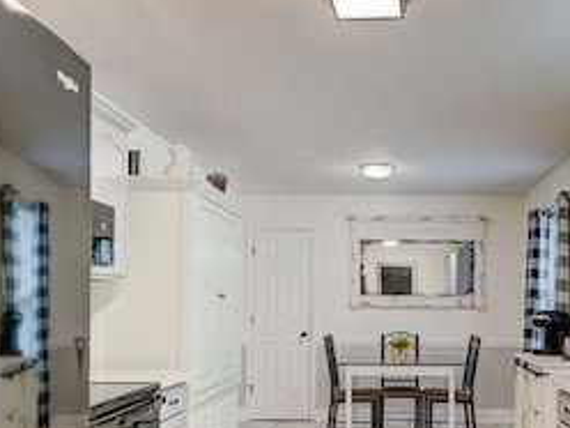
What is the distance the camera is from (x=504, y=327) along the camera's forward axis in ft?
20.9

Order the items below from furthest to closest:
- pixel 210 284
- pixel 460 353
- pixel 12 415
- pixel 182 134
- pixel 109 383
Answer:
1. pixel 460 353
2. pixel 182 134
3. pixel 210 284
4. pixel 109 383
5. pixel 12 415

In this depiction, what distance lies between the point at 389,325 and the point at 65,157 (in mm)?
5668

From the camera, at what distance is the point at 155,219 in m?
3.52

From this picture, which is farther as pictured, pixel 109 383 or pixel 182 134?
pixel 182 134

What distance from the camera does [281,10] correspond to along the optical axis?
285 centimetres

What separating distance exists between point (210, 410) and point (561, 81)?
277 centimetres

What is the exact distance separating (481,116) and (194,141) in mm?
2212

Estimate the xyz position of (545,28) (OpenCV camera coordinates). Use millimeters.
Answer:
(1195, -824, 2801)

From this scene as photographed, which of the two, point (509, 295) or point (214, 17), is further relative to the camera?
point (509, 295)

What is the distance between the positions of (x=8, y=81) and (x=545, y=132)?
3.95 meters

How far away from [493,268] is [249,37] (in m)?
4.37

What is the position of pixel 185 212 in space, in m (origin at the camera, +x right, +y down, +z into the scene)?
(-0.51, 0.02, 3.52)

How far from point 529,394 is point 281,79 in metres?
2.58

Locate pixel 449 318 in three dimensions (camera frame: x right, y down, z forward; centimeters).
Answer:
(182, 115, 646)

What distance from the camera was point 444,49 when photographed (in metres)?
3.08

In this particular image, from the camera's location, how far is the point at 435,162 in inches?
210

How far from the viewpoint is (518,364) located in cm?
422

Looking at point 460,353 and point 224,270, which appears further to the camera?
point 460,353

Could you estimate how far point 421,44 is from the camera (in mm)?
3054

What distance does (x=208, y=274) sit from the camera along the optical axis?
12.2 feet

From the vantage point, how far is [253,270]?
6.94m

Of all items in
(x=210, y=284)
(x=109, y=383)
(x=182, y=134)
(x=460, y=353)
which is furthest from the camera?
(x=460, y=353)
